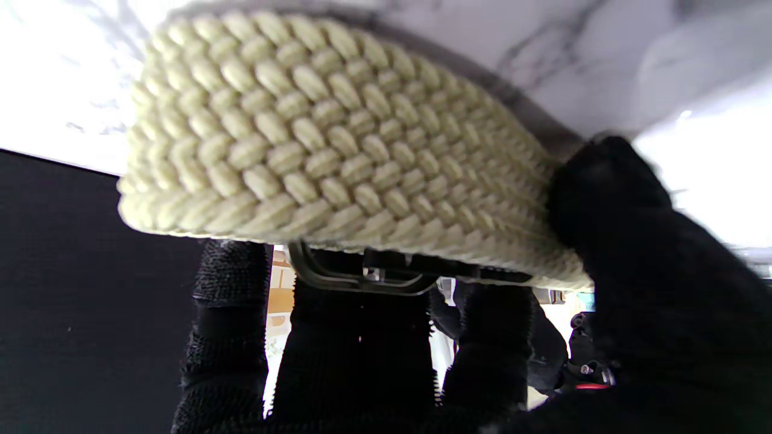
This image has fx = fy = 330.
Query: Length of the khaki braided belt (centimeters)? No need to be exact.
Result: 8 cm
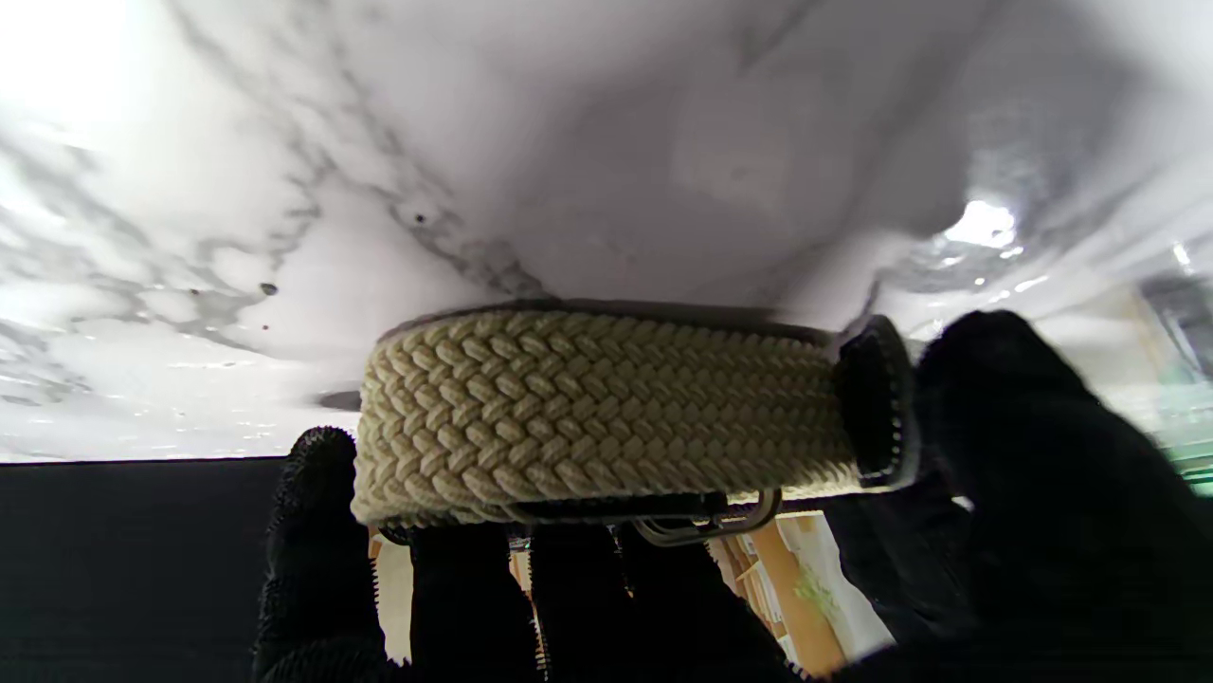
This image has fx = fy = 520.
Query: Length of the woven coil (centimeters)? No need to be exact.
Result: 8 cm
